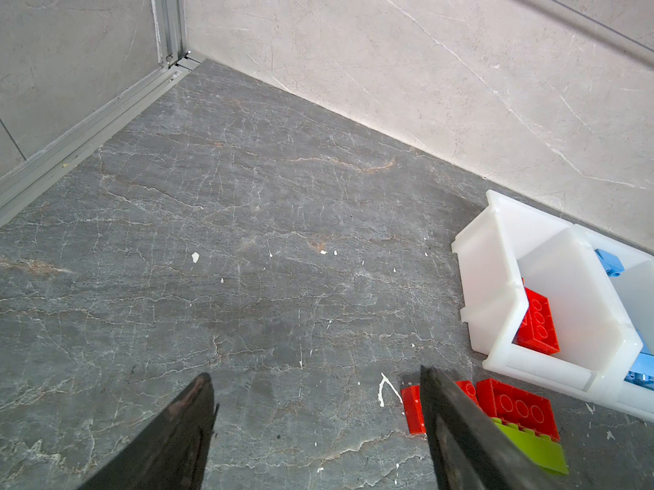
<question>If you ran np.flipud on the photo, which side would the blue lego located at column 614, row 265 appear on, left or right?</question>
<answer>right</answer>
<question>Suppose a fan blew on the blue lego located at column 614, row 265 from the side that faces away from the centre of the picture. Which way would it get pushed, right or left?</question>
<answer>left</answer>
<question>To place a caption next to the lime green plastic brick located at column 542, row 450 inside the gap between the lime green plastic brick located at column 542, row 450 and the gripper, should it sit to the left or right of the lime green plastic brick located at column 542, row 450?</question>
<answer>left</answer>
